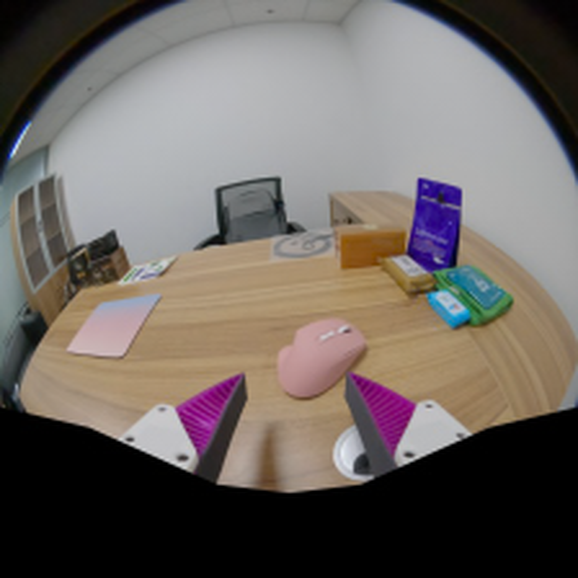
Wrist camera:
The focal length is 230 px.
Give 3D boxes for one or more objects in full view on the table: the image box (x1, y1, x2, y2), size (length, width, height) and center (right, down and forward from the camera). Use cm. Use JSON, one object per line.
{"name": "pink computer mouse", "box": [279, 317, 366, 397], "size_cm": [11.3, 6.5, 4.5], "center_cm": [3.9, 7.9, 25.3]}

